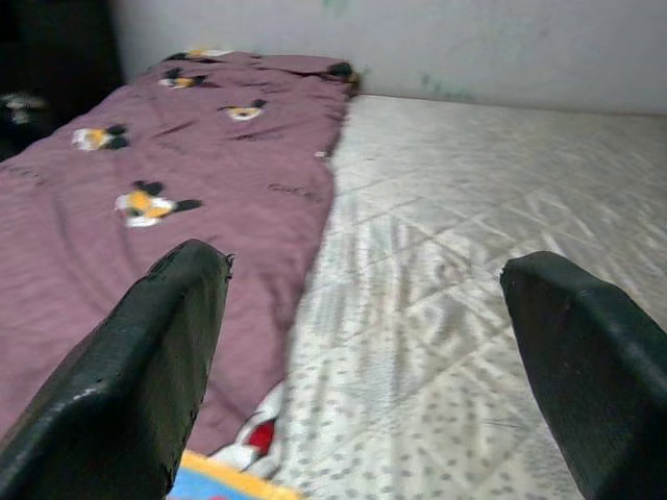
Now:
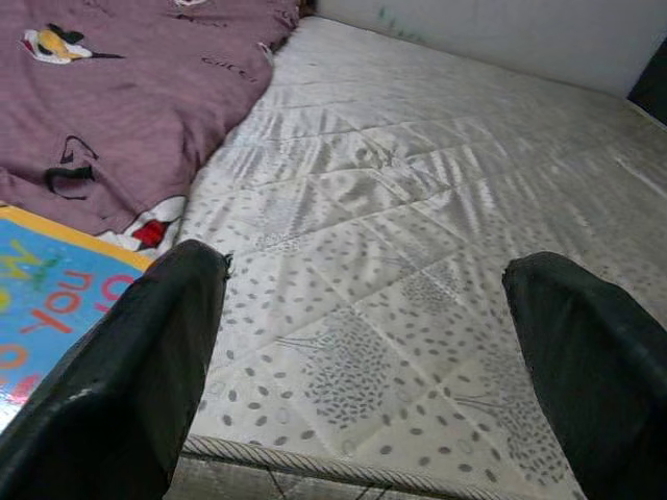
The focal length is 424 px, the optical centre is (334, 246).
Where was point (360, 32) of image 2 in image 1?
[406, 103]
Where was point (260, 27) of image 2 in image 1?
[314, 130]
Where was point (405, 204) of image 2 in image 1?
[500, 333]
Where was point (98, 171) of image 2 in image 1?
hidden
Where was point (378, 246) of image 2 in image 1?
[485, 402]
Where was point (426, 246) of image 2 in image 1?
hidden
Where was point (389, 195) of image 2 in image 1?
[480, 324]
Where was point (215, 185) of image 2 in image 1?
[307, 347]
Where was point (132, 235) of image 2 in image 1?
[244, 443]
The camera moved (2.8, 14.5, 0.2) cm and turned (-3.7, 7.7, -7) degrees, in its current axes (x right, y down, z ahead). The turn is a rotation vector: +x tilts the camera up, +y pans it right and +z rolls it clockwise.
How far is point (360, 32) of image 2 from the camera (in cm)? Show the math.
In image 1: (406, 103)
Lens distortion: small
Corrected for the turn = (406, 103) rotated by (3.7, -7.7, 7) degrees = (368, 81)
Shift in y = 81 - 32 = 49 px
Pixels from centre = 81 - 246 = -165 px
Depth = (focal length · move down - pixels from centre · move ahead) / shift = (424 · 14.5 - (-165) · 0.2) / 49 = (6148 - (-33)) / 49 = 6181 / 49 = 126.1 cm
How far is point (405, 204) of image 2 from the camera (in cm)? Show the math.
In image 1: (500, 333)
Lens distortion: small
Corrected for the turn = (500, 333) rotated by (3.7, -7.7, 7) degrees = (426, 317)
Shift in y = 317 - 204 = 113 px
Pixels from centre = 317 - 246 = 71 px
Depth = (focal length · move down - pixels from centre · move ahead) / shift = (424 · 14.5 - 71 · 0.2) / 113 = (6148 - 14.2) / 113 = 6133.8 / 113 = 54.3 cm
